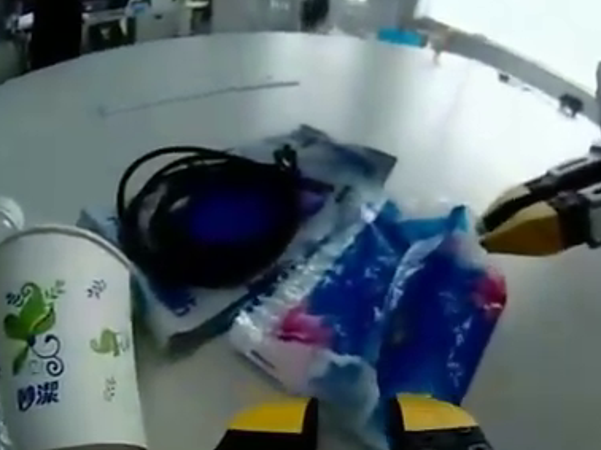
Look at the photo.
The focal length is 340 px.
As for the spot at (377, 131) and the spot at (396, 188), the farther away is the spot at (377, 131).
The depth of the spot at (500, 78) is 112.8 centimetres.
The distance between the lens and the spot at (379, 53) is 88.2 centimetres.
The z-distance from the camera to the spot at (143, 202) is 19.6 centimetres.
Along the camera's viewing axis, the spot at (476, 116) is 51.3 centimetres out.
The distance between the lens and the spot at (557, 301) is 18.9 centimetres.
